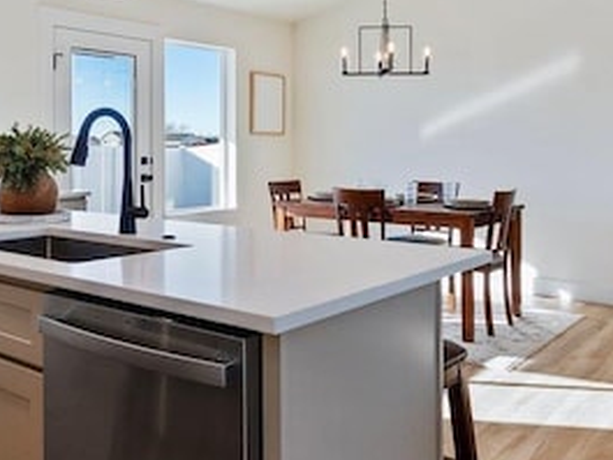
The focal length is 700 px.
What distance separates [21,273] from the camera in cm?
158

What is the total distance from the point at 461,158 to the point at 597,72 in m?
1.25

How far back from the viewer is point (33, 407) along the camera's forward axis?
165 cm

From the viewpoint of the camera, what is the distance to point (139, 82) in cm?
539

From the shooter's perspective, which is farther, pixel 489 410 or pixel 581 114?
pixel 581 114

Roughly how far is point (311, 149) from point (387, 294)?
18.3ft

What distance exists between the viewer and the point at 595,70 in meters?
5.29

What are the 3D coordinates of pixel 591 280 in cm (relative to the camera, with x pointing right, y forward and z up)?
(210, 551, -35)

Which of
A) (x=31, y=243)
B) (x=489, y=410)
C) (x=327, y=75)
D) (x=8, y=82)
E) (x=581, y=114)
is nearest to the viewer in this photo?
(x=31, y=243)

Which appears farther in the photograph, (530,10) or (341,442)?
(530,10)

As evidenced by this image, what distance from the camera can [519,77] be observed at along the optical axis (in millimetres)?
5656

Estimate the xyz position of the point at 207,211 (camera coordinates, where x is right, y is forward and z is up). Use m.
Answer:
(-0.88, 6.13, 0.18)

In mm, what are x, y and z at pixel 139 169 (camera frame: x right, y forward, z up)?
(-1322, 5442, 485)

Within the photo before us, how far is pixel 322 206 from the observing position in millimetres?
5093

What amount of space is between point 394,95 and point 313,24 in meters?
1.17

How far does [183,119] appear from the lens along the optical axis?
19.4 ft

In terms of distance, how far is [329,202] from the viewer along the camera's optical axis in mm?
5242

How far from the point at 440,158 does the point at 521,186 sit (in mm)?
722

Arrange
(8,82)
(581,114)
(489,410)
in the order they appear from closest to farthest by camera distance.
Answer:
(489,410), (8,82), (581,114)

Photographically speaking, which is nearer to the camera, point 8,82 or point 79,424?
point 79,424

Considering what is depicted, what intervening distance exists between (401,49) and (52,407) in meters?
5.31

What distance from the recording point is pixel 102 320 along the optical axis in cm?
143

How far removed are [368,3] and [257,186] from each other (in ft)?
6.54
